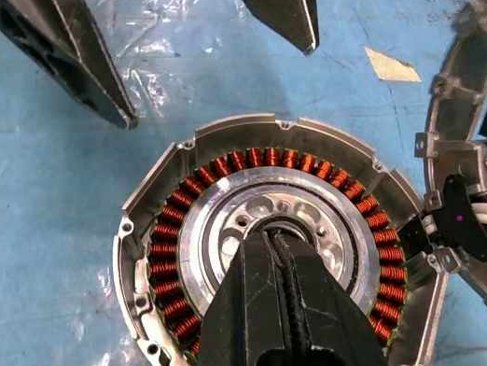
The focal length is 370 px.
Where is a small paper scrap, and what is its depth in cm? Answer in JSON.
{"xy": [389, 65], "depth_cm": 18.8}
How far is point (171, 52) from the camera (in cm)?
17.5
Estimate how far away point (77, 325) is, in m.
0.11
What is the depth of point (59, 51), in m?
0.09
